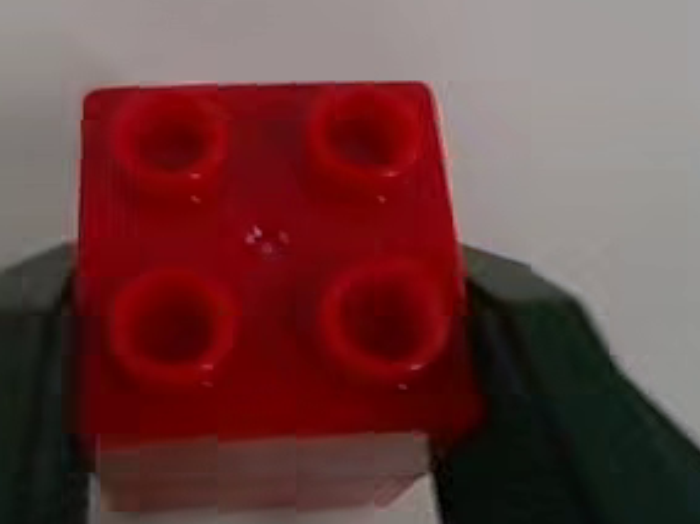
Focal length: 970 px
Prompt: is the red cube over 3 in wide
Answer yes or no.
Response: No.

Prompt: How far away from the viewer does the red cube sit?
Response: 3.0 in.

